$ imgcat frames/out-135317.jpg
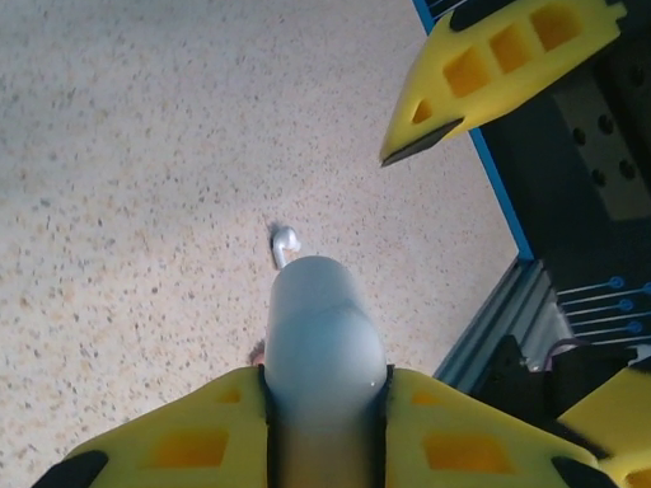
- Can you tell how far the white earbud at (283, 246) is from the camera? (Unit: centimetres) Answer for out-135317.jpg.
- About 35.9 centimetres
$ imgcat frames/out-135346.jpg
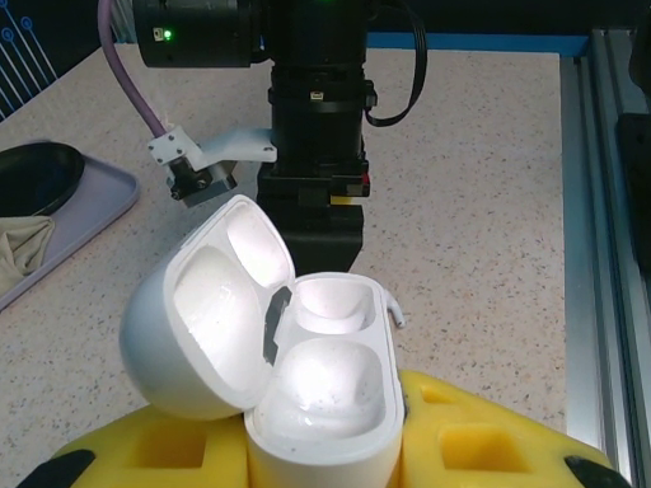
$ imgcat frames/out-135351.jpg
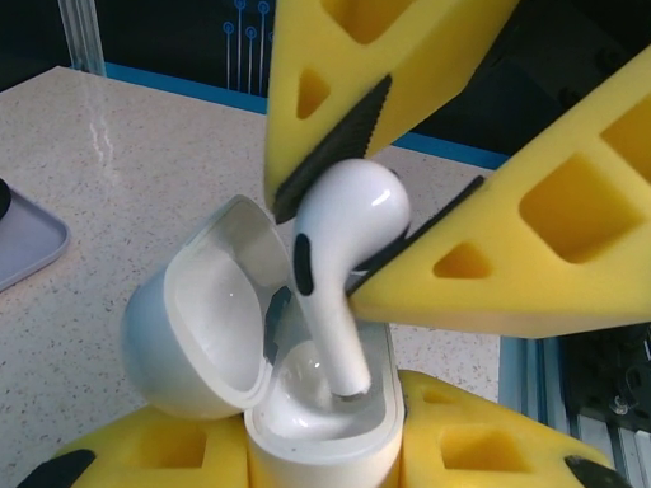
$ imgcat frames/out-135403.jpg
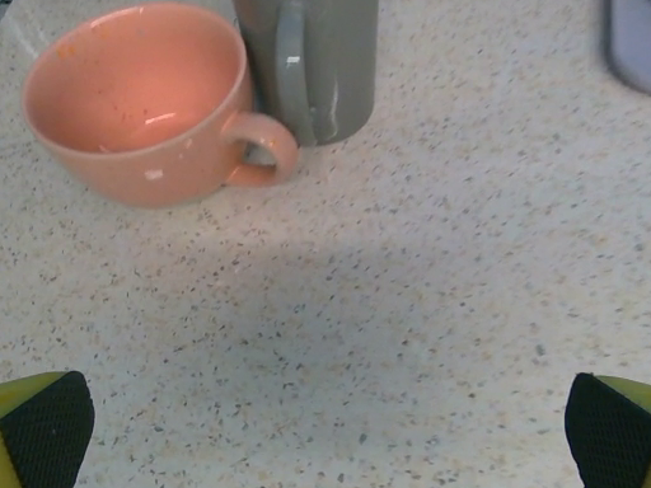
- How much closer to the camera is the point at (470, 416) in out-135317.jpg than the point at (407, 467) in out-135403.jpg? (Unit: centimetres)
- 14.6 centimetres
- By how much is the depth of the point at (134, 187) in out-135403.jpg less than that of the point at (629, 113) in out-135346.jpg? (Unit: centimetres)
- 24.4 centimetres
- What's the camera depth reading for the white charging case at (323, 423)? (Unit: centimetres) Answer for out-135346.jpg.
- About 6.6 centimetres
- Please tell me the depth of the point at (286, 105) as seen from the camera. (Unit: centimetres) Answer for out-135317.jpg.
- About 41.3 centimetres
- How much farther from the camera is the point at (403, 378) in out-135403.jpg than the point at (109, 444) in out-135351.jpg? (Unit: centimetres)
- 17.4 centimetres
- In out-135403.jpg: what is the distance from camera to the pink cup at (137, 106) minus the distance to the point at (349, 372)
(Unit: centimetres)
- About 5.8 centimetres
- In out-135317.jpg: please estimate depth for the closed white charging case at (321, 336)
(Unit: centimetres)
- About 8.1 centimetres
